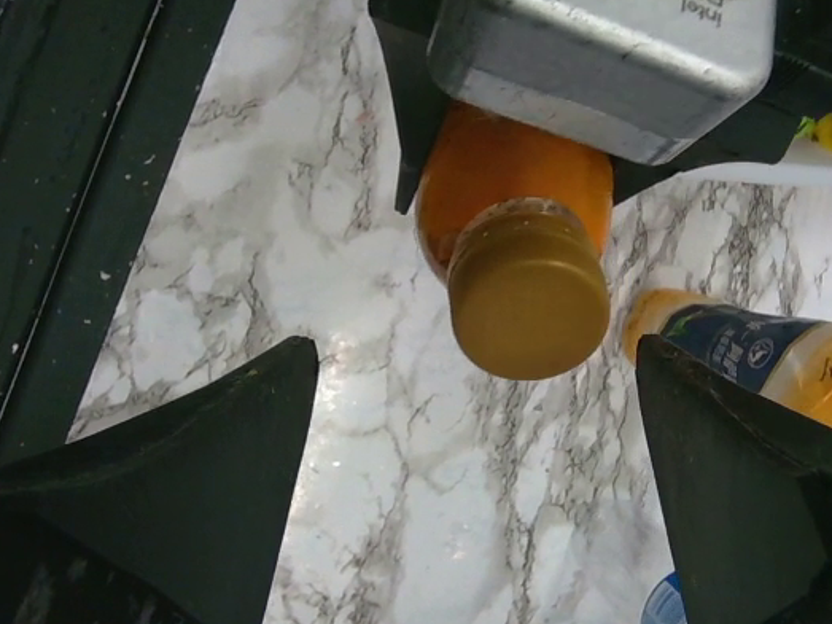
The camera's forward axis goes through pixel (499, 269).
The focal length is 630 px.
Where does the blue label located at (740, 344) lie, in mm, relative to the point between the gripper's closed fingertips? Use camera axes x right, y down, z forward.
=> (142, 23, 201)
